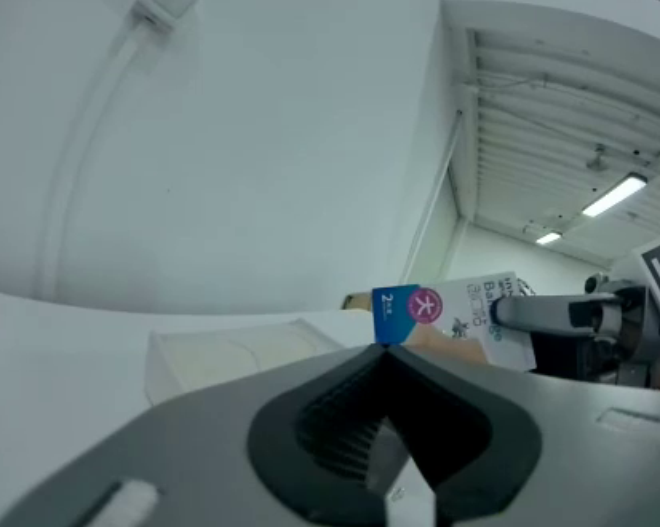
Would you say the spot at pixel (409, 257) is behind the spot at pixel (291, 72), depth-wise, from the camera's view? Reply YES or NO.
YES.
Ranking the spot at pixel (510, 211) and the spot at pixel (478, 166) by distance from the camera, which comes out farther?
The spot at pixel (510, 211).
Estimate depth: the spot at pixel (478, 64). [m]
1.30 m.
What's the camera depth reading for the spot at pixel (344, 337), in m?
0.63 m.
